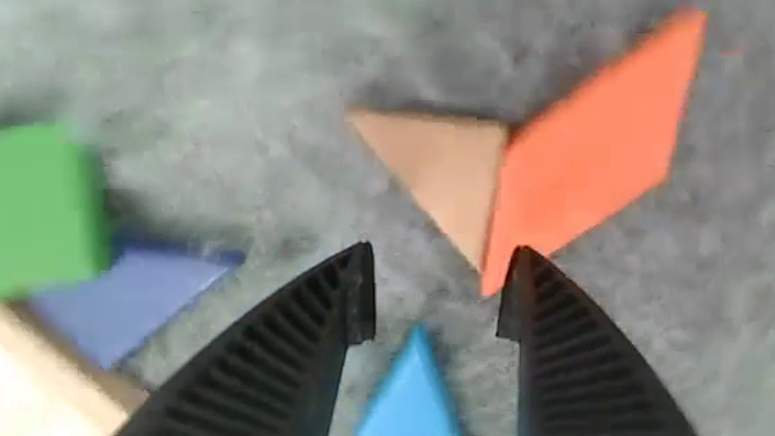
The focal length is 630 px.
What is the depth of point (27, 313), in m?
0.165
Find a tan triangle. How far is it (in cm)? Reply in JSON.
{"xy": [438, 168], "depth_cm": 14.3}
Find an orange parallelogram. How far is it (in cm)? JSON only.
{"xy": [598, 146], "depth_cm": 13.6}
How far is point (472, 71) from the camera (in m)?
0.138
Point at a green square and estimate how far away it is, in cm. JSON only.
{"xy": [29, 210], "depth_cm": 14.5}
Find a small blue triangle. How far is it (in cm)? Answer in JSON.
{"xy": [413, 408], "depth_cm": 15.6}
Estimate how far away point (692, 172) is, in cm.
14.0
